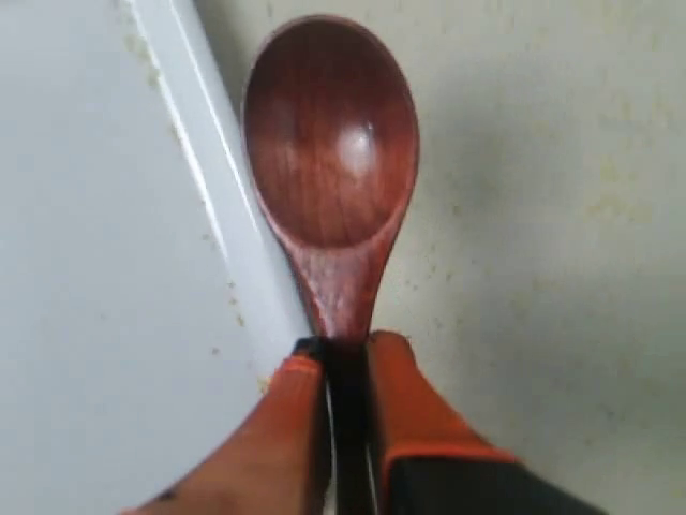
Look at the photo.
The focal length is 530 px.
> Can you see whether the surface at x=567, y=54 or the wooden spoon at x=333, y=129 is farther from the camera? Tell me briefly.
Farther: the surface at x=567, y=54
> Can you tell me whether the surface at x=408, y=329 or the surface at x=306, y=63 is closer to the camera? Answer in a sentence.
The surface at x=306, y=63 is nearer the lens.
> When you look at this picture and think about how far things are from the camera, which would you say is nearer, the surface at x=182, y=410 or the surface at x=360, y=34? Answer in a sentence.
The surface at x=360, y=34 is nearer the lens.
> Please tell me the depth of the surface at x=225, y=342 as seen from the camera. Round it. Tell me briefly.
16 cm.
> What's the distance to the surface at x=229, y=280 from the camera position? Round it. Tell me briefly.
Somewhere near 16 cm.
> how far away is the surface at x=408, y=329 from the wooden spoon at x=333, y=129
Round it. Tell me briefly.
Around 8 cm, point to point.
